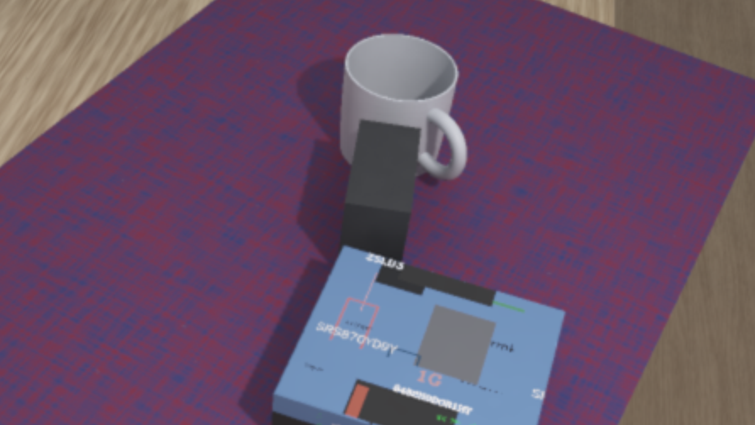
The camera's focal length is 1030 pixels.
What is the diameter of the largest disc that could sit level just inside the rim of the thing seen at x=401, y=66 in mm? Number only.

72

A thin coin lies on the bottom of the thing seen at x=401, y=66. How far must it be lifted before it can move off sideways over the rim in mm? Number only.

66

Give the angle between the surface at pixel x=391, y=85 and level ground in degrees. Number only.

88

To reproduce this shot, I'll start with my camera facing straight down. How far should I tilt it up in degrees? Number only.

47

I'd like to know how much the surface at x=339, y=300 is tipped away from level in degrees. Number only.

0

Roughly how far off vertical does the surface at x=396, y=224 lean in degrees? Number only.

0

